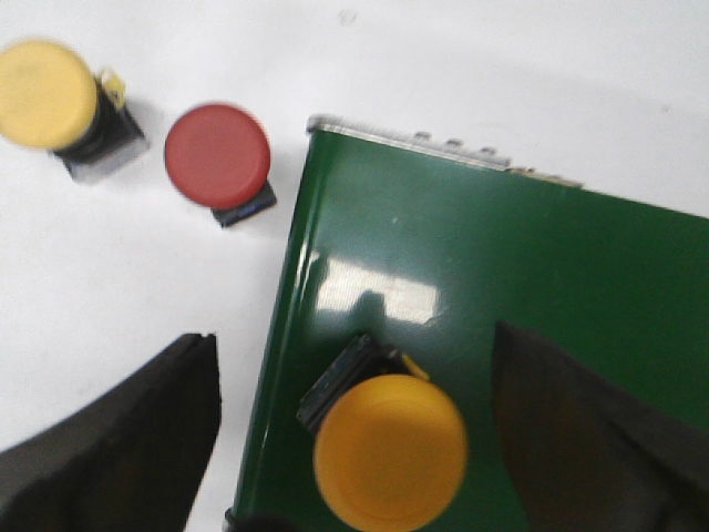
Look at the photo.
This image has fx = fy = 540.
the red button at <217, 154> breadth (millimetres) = 37
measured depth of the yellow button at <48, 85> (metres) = 0.192
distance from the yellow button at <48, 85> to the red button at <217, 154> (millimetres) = 62
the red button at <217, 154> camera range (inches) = 7.8
